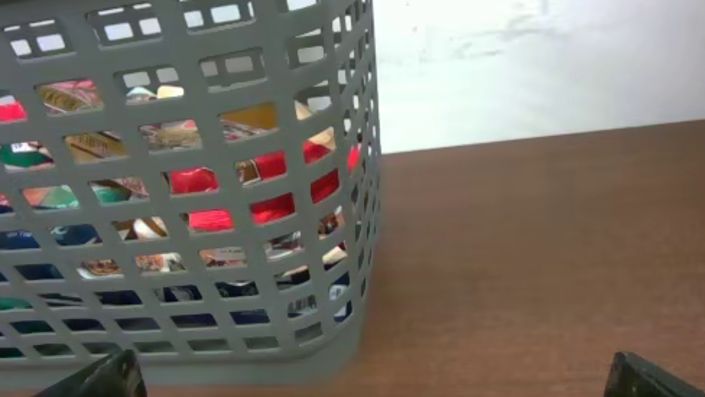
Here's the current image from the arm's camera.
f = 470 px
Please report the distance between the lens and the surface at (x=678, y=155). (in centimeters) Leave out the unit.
49.0

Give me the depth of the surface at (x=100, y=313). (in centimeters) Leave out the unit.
27.6

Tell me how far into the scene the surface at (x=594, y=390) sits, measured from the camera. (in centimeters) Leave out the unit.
26.8

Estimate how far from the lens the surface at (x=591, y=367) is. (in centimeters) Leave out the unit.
28.2

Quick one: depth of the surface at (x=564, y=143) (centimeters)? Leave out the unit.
56.3

